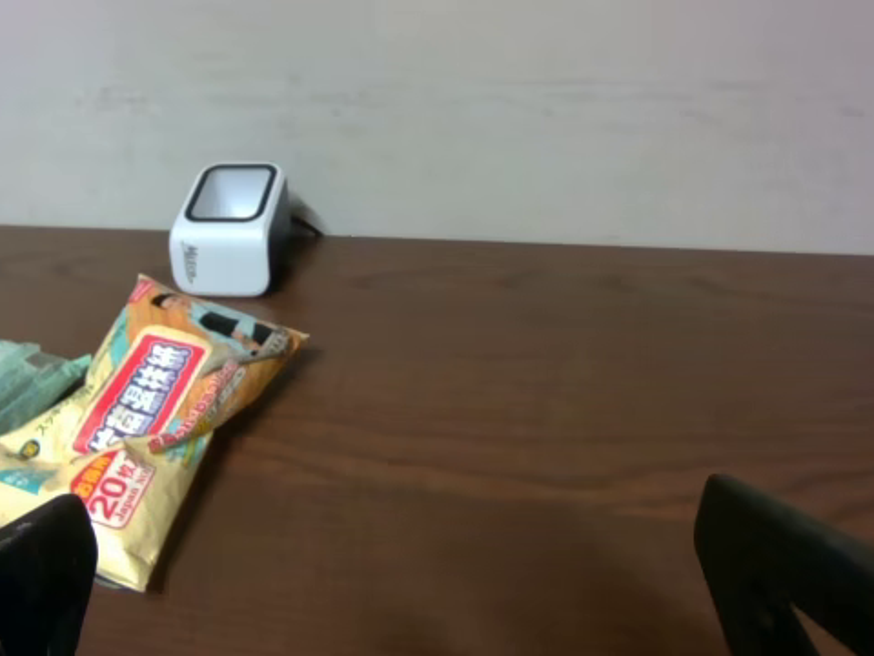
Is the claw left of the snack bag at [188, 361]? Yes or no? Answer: No
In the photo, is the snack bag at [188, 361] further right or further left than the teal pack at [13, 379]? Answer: Right
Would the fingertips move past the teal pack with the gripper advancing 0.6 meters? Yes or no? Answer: Yes
